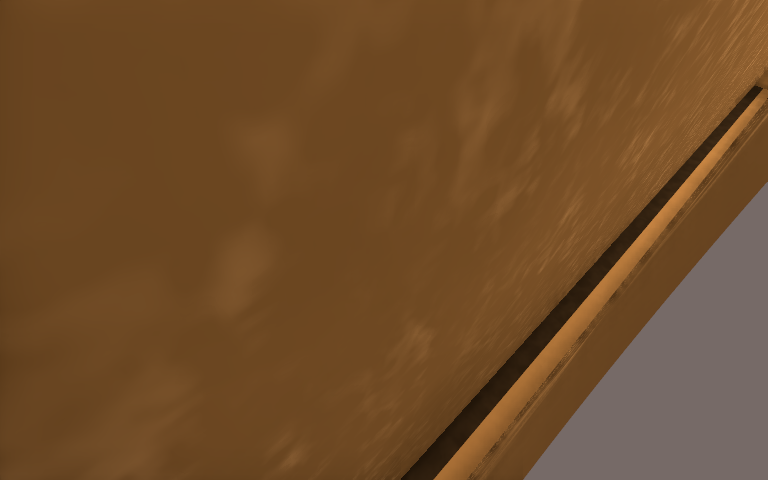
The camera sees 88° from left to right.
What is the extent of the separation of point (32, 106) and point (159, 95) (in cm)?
2.4

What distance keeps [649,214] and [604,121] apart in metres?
1.412

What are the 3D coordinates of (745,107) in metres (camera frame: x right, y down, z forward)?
(2.020, -0.740, 2.245)

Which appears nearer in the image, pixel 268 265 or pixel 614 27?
pixel 268 265

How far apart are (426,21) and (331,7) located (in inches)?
1.72

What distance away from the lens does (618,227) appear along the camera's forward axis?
1.229m

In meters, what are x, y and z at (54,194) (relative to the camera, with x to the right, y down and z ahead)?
(-0.073, -0.010, 0.090)

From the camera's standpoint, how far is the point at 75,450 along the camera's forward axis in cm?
13.8

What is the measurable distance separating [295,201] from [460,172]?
116 mm

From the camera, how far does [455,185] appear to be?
235 millimetres

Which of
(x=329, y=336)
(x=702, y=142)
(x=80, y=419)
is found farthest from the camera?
(x=702, y=142)

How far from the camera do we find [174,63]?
0.092 m

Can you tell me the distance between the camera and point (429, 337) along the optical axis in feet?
1.261

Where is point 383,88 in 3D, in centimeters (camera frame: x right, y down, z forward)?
(0.0, -5.5, 14.6)

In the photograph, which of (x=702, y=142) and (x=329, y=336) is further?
(x=702, y=142)

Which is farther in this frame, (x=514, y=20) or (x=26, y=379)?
(x=514, y=20)

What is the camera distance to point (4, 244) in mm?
88

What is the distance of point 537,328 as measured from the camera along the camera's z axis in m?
1.166

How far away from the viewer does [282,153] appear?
129 millimetres

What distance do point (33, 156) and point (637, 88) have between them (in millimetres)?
491

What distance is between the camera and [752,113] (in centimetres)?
219.9

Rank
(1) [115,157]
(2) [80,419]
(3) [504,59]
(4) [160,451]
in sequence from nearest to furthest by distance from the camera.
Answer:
(1) [115,157] < (2) [80,419] < (4) [160,451] < (3) [504,59]

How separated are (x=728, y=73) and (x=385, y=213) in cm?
121.1
